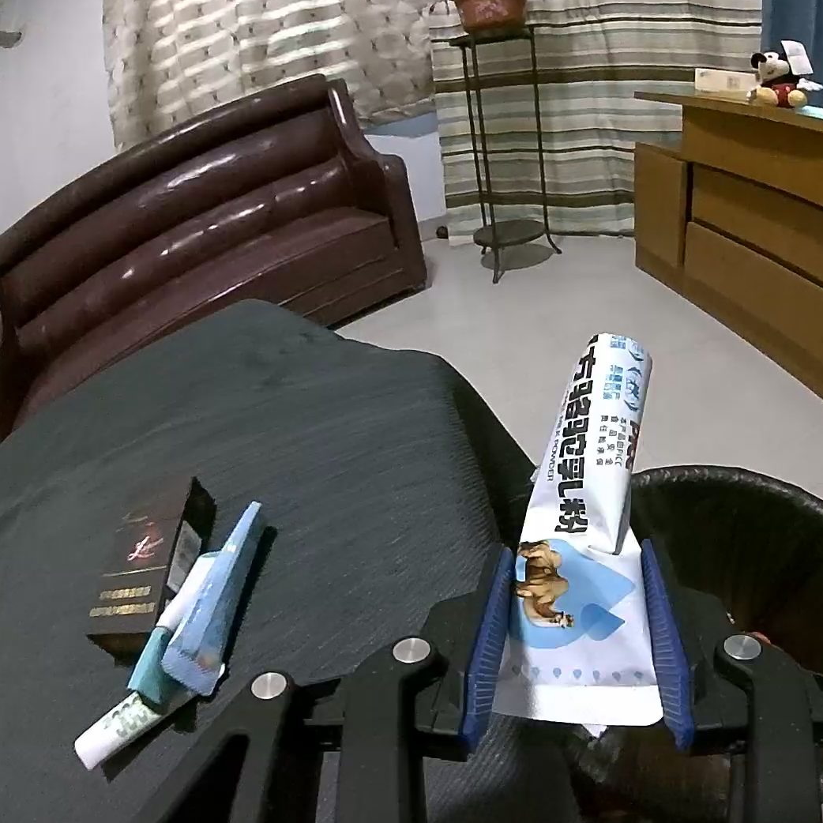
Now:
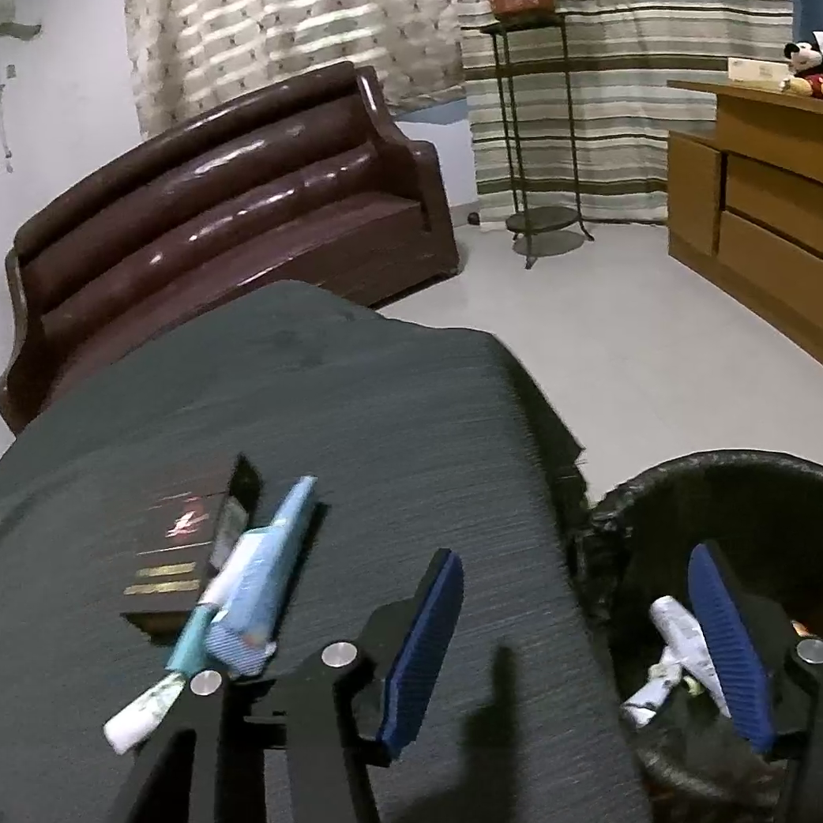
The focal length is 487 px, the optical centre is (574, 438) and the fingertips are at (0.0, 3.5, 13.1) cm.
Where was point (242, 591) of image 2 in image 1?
[195, 614]
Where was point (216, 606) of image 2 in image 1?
[171, 629]
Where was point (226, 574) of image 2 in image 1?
[181, 597]
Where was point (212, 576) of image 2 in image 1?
[169, 599]
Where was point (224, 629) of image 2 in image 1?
[178, 651]
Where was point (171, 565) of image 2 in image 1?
[130, 588]
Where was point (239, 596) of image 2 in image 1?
[192, 619]
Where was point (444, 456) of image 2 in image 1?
[386, 482]
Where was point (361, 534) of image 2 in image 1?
[310, 557]
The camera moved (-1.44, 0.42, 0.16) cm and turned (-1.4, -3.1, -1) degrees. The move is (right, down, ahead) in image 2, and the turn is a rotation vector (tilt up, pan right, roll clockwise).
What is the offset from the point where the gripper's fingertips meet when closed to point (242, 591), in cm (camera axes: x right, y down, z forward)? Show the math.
Match in image 1: (195, 614)
Lens distortion: too large to triangulate
Depth by eye: about 14.1 cm
Right of the camera: about -12.2 cm
Down from the camera: about 5.6 cm
Offset = (right, down, depth) - fingertips = (-12.2, 5.6, 14.1) - (0.0, 3.5, 13.1) = (-12.2, 2.1, 1.0) cm
Between the fingers? no
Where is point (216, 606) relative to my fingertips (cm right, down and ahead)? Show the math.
Match in image 1: (171, 629)
Lens distortion: too large to triangulate
Depth by eye: about 13.3 cm
Right of the camera: about -13.0 cm
Down from the camera: about 6.1 cm
Offset = (right, down, depth) - fingertips = (-13.0, 6.1, 13.3) - (0.0, 3.5, 13.1) = (-13.0, 2.6, 0.2) cm
Between the fingers? no
